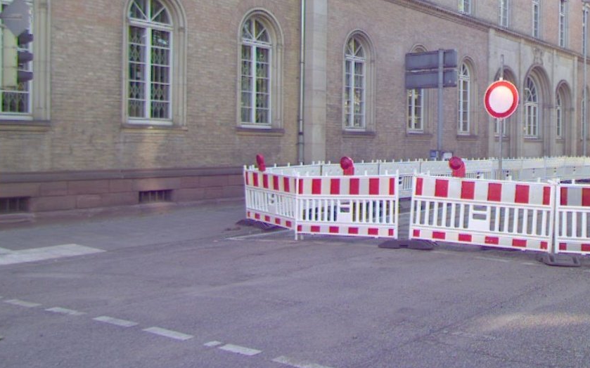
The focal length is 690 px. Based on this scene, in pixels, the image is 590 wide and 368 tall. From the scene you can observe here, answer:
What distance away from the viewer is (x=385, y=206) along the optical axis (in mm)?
16338

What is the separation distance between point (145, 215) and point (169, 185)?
1.24 metres

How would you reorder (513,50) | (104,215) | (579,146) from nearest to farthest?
(104,215) < (513,50) < (579,146)

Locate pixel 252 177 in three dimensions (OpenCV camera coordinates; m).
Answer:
(-0.75, -0.13, 13.30)

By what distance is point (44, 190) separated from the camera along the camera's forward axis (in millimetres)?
13533

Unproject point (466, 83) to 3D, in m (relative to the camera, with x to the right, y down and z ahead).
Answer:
(6.37, -3.60, 25.07)

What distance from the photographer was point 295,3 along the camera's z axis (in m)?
18.1

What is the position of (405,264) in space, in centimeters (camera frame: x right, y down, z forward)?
(137, 96, 851)

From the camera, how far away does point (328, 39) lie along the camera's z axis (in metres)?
18.8

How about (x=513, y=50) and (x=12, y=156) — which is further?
(x=513, y=50)

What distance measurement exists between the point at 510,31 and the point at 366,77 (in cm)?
1004

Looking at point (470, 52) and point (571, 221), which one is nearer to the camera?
point (571, 221)

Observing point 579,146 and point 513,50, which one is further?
point 579,146

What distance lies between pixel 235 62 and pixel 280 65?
1.50 meters

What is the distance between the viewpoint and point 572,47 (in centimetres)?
3237

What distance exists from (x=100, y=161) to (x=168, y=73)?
2.49 m

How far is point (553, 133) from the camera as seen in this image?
105ft

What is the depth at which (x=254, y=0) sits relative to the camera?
17.1m

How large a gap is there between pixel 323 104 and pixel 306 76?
871 mm

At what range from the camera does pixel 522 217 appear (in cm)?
1443

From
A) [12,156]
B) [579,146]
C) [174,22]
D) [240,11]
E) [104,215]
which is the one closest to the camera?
[12,156]

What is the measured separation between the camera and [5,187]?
13.0 meters

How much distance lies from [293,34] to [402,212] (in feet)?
17.3
